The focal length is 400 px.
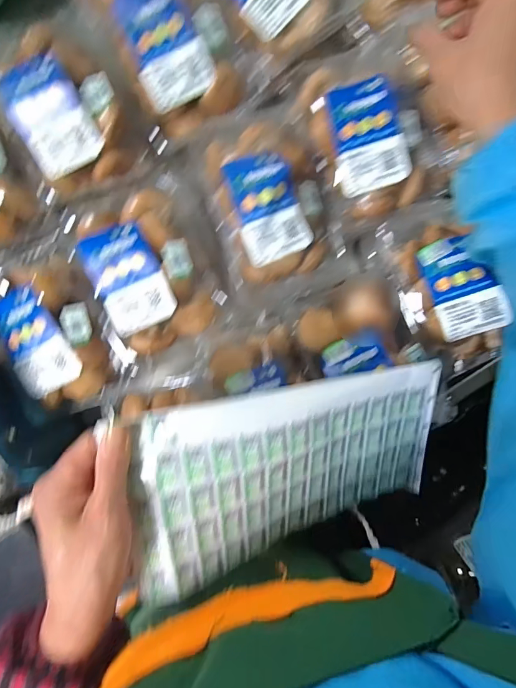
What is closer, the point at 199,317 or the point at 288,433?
the point at 288,433

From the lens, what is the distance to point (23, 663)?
24.7cm

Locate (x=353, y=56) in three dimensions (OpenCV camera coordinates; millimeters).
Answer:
(102, -305, 428)

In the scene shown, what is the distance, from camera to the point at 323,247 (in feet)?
1.420

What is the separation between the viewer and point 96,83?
1.304 ft

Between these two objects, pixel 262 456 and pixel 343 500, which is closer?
pixel 262 456

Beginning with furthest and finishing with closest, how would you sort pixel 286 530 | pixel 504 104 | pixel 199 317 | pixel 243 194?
pixel 199 317 > pixel 243 194 > pixel 286 530 > pixel 504 104

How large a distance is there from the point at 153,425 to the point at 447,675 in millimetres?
213

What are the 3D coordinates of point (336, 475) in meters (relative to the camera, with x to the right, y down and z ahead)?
(0.070, 0.117, 0.359)

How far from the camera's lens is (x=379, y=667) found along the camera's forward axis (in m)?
0.205

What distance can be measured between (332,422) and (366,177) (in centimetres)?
24.6

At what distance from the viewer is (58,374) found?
1.354ft

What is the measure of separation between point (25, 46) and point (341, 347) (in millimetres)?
438

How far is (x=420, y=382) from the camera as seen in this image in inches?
13.99

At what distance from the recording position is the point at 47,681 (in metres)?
0.244

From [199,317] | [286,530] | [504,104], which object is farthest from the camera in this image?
[199,317]

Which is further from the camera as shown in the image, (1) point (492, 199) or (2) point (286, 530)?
(2) point (286, 530)

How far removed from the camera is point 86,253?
0.388 metres

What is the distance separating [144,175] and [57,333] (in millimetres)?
192

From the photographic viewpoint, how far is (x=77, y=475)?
27.1 cm

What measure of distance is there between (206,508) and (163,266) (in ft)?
0.740

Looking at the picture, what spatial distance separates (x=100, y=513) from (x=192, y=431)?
77mm

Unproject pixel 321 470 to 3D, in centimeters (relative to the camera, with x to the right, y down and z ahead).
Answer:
(5.4, 10.8, 34.3)
